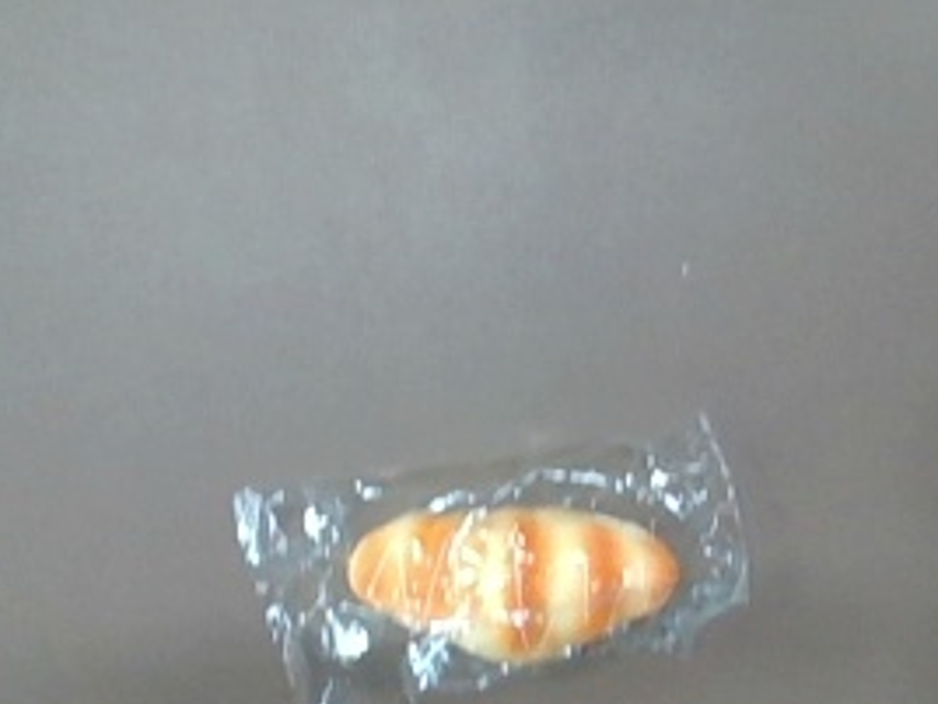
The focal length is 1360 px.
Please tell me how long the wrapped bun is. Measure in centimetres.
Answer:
13.4
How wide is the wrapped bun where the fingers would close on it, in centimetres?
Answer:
6.5
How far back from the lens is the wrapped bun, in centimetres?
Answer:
55.3
